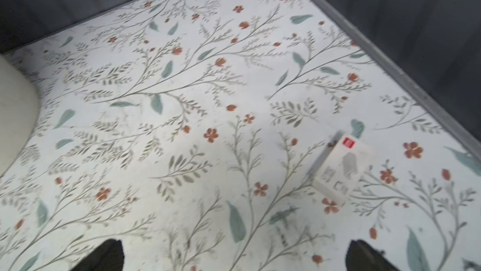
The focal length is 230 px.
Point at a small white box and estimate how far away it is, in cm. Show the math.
Pixel: (343, 169)
Edge pixels: (325, 195), (362, 142)
Size in the image = √((362 - 325)² + (195 - 142)²) = 65 px
Physical size ≈ 5.7 cm
Distance = focal length × physical size / size in the image = 230 × 5.7 / 65 = 20.2 cm
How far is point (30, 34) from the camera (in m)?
0.452
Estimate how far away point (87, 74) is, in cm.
35.0
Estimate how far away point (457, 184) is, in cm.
19.5
